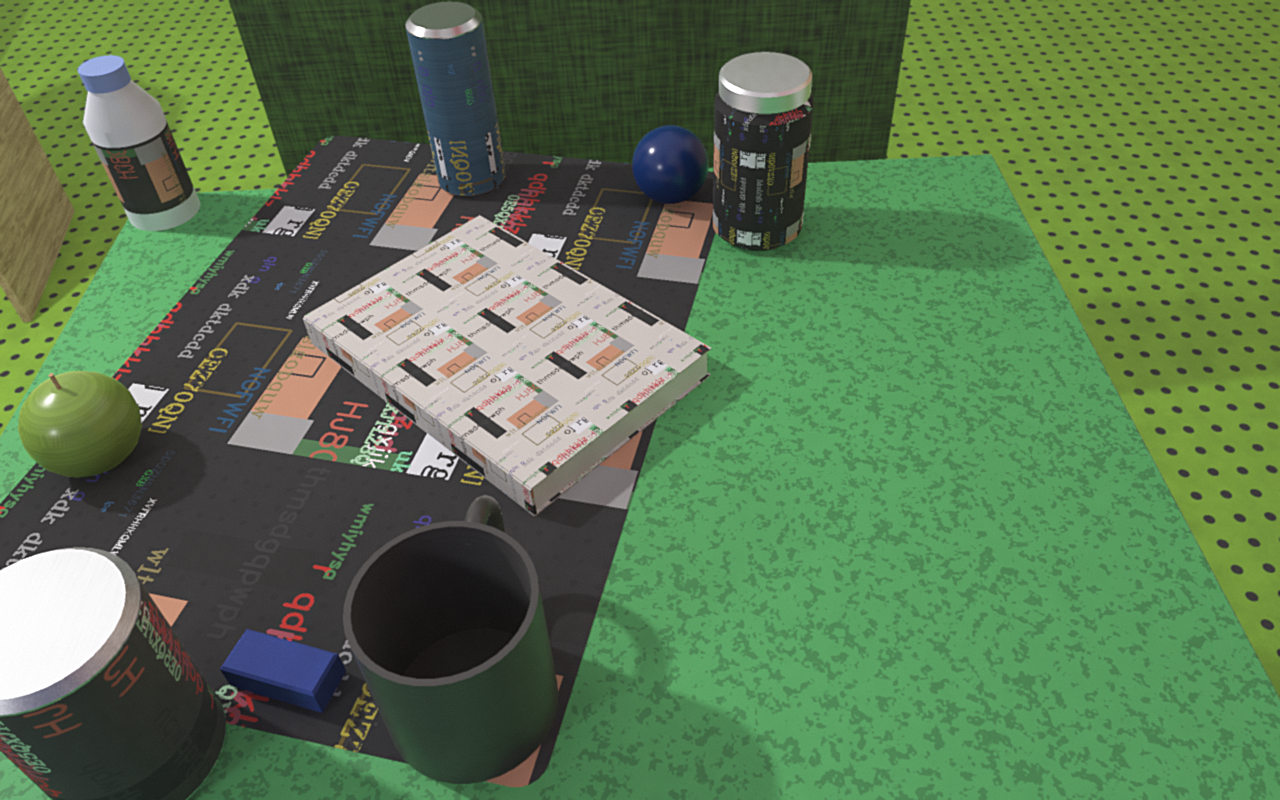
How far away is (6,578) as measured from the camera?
39.2 centimetres

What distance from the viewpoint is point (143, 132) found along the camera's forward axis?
2.316 ft

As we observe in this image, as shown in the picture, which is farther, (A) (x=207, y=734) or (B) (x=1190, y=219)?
(B) (x=1190, y=219)

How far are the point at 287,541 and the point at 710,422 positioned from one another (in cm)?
24.7

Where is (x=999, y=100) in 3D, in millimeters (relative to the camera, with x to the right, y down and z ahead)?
(783, -652, 2167)

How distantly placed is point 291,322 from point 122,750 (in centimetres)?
33.9

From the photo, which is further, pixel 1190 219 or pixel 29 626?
pixel 1190 219

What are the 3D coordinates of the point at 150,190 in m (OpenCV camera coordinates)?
(-0.360, -0.154, 0.732)

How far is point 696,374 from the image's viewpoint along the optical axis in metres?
0.61

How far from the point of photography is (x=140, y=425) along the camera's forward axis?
0.58 m

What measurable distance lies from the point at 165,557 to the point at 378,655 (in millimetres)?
169

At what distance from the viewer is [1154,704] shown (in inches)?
17.87

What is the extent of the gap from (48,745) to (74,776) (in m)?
0.03

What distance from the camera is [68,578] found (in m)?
0.39

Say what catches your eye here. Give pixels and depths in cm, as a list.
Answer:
- book (509, 358): 60.3 cm
- bottle (136, 147): 70.8 cm

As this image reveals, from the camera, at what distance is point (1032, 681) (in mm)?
464

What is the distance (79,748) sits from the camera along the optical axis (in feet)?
1.24

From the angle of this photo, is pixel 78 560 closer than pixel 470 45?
Yes
